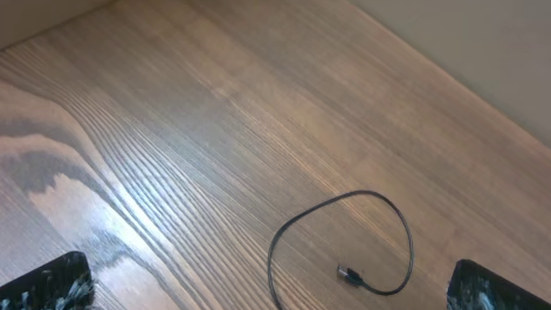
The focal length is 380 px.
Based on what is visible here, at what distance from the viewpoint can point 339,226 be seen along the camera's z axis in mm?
505

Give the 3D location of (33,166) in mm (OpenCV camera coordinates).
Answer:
(-290, 14, 452)

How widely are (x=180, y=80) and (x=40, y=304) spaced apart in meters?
0.52

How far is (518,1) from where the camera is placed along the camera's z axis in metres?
0.58

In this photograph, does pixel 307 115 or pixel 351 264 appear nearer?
pixel 351 264

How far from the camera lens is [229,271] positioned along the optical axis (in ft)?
1.46

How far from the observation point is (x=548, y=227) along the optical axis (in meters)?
0.58

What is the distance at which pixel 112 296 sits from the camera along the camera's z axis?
1.327 ft

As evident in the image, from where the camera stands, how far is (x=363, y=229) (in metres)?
0.51

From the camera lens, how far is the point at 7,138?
46.1cm

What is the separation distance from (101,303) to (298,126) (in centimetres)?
34.0

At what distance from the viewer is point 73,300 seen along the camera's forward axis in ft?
0.29

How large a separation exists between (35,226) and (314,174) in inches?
13.54

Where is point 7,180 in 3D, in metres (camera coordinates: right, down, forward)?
(-0.310, 0.030, 0.437)

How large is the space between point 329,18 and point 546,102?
41.0cm

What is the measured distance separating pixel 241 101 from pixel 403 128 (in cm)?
26.6

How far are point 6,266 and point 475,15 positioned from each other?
0.75 meters

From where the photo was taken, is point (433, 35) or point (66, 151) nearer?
point (66, 151)

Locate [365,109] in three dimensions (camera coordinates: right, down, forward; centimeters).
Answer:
(14.8, -7.5, 62.0)

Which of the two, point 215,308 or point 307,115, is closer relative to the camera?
point 215,308

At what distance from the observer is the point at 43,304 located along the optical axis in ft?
0.25

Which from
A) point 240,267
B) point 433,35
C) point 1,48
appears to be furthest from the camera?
point 433,35

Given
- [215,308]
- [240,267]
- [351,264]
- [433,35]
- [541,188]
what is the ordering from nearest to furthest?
[215,308], [240,267], [351,264], [541,188], [433,35]
